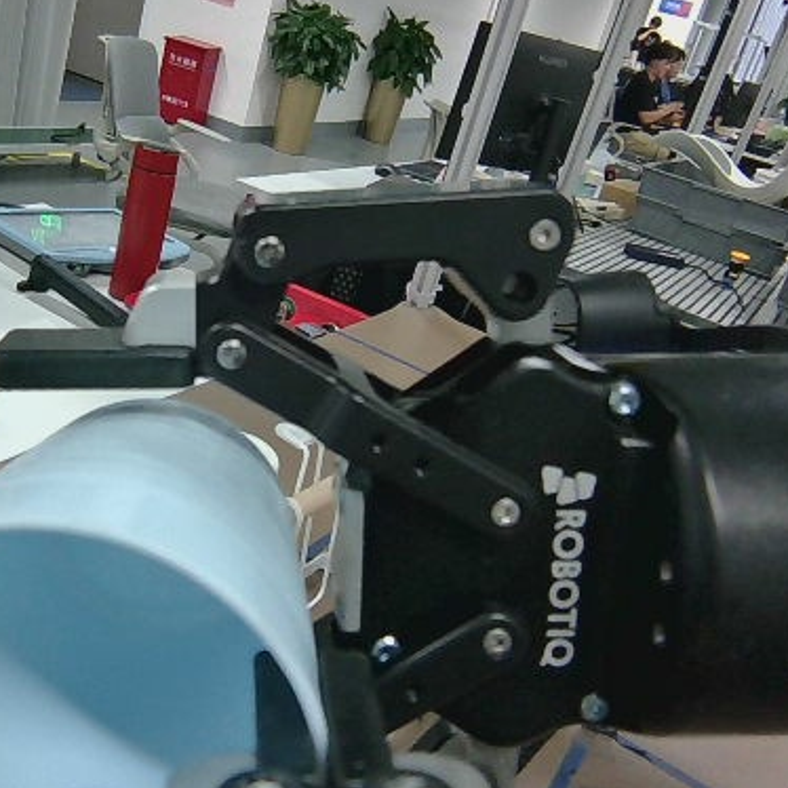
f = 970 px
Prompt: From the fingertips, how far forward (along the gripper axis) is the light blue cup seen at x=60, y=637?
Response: Close to 29 mm.

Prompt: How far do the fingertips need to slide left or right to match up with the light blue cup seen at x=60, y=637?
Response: Just about 49 mm left.

